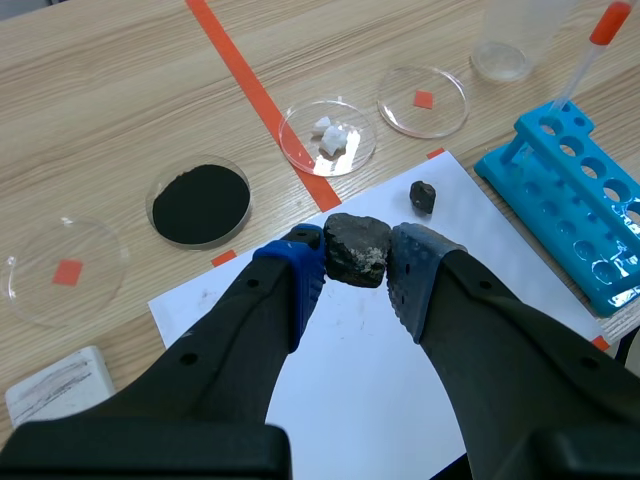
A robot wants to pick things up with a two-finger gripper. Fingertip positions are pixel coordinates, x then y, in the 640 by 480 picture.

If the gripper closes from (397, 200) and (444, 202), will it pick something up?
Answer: Yes

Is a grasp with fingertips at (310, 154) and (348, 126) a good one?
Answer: Yes

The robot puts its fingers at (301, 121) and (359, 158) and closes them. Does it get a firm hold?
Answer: Yes

